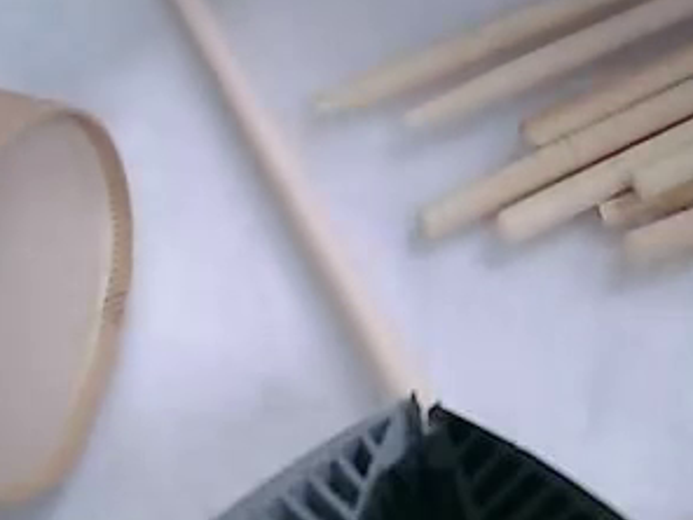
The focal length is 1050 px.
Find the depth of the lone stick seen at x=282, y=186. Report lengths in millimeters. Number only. 174
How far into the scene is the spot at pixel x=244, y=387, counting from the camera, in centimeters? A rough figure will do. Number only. 17
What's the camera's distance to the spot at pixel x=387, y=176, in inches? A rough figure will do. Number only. 7
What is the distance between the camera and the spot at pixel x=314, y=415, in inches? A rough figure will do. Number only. 6
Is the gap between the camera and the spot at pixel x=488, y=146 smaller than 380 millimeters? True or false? true
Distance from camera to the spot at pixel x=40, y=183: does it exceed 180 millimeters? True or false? false
